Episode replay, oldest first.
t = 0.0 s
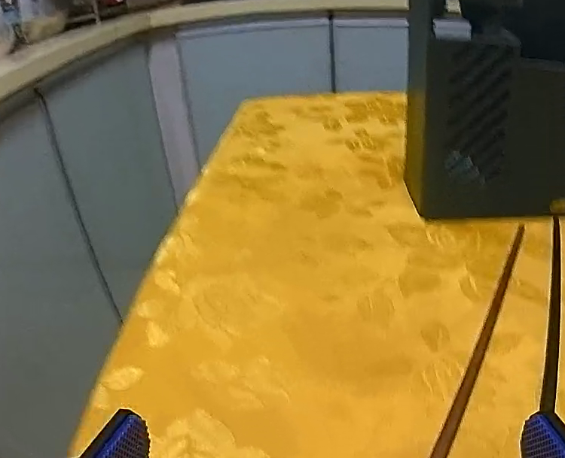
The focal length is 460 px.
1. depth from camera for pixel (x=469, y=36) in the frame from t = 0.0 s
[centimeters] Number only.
24.2
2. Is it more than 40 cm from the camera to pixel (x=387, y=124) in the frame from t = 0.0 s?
Yes.
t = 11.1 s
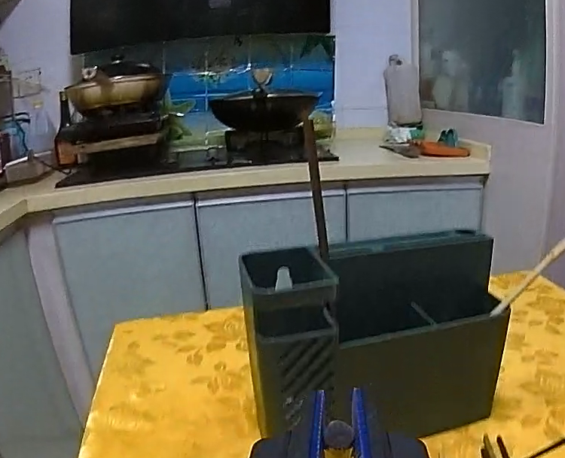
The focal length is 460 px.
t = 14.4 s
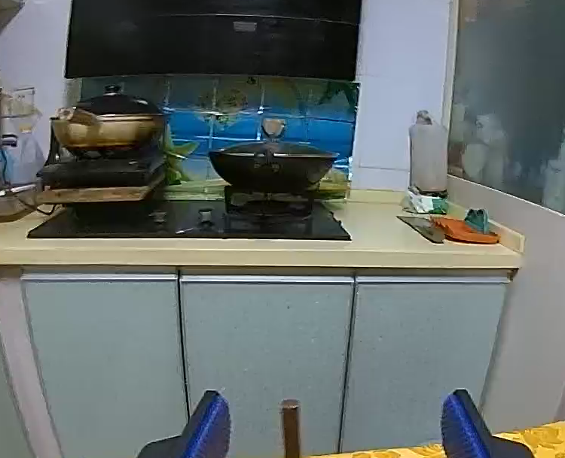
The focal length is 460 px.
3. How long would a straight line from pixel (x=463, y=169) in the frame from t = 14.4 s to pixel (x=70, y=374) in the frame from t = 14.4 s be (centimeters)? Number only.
121.7
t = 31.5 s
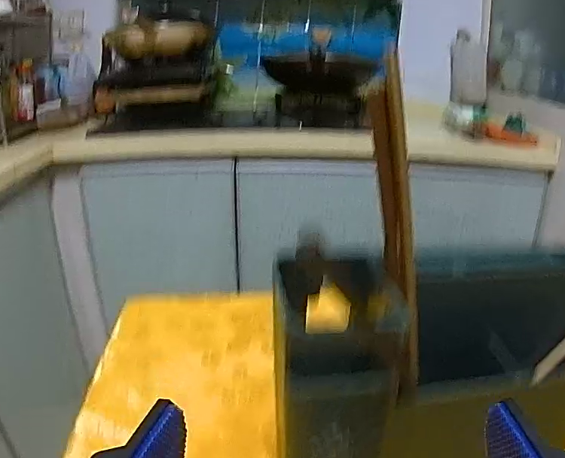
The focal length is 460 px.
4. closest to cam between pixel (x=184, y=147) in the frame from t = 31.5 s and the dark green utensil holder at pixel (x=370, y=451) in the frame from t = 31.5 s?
dark green utensil holder at pixel (x=370, y=451) in the frame from t = 31.5 s
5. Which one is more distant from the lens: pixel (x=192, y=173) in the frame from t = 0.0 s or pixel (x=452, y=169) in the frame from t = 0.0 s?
pixel (x=192, y=173) in the frame from t = 0.0 s
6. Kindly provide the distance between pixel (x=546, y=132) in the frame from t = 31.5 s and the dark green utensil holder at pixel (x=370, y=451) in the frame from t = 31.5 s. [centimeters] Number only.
107.5
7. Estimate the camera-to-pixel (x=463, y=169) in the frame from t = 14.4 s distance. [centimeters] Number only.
132.8
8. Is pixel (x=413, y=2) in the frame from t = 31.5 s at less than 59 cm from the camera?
No.
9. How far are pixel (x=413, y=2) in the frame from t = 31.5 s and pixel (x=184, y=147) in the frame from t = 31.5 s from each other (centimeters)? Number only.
93.8
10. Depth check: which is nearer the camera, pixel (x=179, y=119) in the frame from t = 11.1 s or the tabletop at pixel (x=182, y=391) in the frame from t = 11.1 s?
tabletop at pixel (x=182, y=391) in the frame from t = 11.1 s
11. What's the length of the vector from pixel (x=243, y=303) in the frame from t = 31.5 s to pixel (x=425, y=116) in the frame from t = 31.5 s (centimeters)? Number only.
110.2
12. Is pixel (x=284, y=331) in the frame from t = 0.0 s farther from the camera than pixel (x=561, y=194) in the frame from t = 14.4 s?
No.
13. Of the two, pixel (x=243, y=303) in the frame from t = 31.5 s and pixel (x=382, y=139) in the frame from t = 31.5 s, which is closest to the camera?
pixel (x=382, y=139) in the frame from t = 31.5 s
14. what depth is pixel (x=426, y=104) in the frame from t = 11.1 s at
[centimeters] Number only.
155.9
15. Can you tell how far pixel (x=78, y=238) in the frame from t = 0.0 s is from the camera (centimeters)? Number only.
80.2
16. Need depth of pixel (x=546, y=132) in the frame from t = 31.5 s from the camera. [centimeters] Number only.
102.8
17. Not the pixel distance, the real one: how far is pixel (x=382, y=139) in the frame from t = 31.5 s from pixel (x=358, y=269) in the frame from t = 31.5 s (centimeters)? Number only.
8.2
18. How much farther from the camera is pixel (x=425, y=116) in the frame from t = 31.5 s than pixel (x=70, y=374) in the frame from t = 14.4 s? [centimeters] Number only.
44.4
